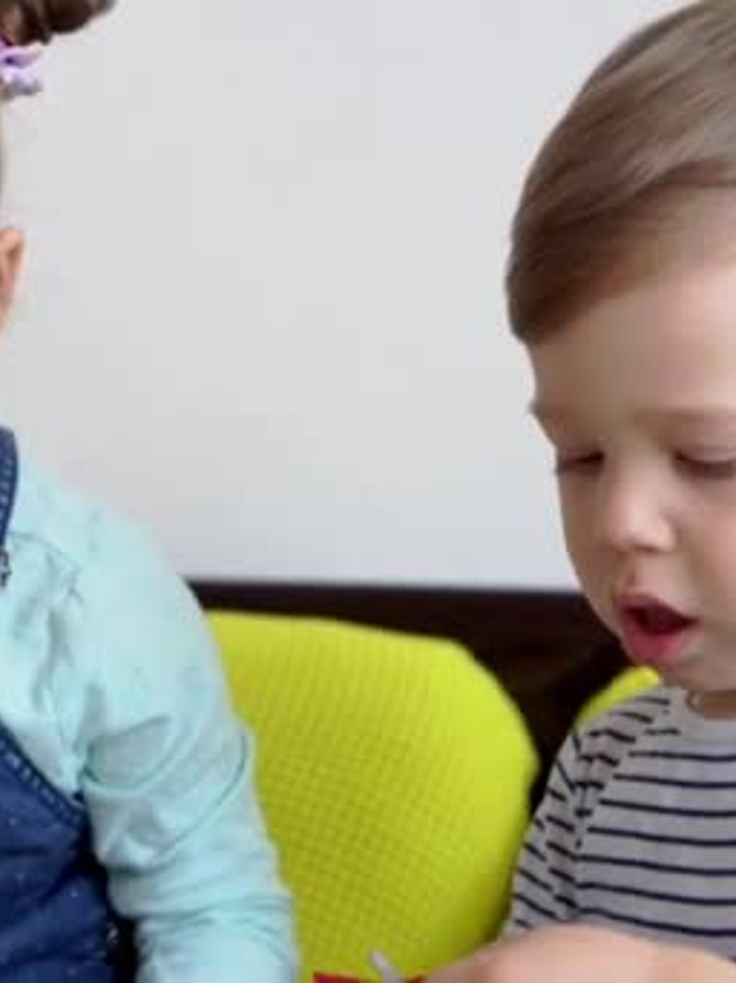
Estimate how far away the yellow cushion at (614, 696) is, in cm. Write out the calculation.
Edge pixels: (573, 721), (658, 675)
Physical size ≈ 5.7 cm
Apparent size = √((658 − 573)² + (721 − 675)²) = 97 px
Focal length ≈ 2320 px
Depth = focal length × physical size / apparent size = 2320 × 5.7 / 97 = 136.3 cm
